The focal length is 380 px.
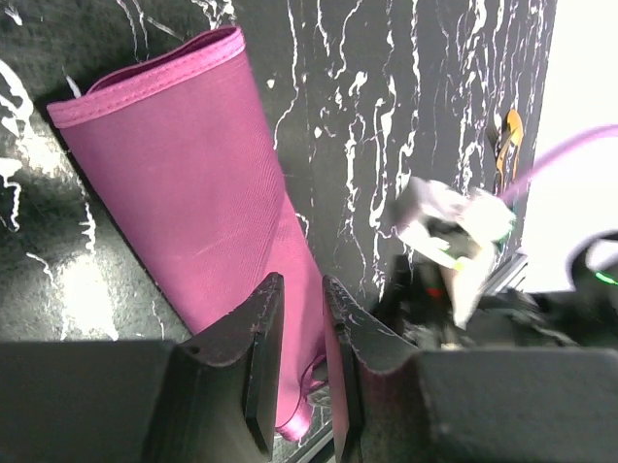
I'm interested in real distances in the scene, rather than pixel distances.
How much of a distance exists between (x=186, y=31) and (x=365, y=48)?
0.140 metres

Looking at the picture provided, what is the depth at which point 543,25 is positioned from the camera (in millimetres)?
518

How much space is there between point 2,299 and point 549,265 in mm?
803

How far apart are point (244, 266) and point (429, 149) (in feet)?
0.802

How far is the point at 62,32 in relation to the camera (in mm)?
146

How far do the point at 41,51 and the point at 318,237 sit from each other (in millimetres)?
187

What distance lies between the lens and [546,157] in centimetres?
62.9

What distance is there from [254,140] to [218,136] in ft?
0.065

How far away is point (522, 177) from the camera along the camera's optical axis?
0.595 metres

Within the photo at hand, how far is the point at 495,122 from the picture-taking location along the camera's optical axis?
468 millimetres

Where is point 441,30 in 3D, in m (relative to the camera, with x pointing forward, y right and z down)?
(0.336, 0.118, -0.180)

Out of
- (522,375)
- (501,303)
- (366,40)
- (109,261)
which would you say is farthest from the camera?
(366,40)

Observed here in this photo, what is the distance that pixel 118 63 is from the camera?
0.530 feet

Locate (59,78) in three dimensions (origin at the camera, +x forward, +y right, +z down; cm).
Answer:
(14.8, -9.8, -6.0)

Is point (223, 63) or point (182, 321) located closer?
point (223, 63)

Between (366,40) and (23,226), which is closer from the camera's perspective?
(23,226)

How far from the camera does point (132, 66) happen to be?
15.1 cm

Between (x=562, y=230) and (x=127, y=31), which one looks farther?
(x=562, y=230)

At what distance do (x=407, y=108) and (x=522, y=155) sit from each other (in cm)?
34.3

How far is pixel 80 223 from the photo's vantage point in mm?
164

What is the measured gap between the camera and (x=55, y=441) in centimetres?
2.9

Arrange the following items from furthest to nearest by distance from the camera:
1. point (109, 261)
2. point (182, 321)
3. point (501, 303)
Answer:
point (501, 303), point (182, 321), point (109, 261)

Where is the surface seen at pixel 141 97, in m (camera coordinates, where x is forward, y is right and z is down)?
(0.143, -0.063, -0.051)
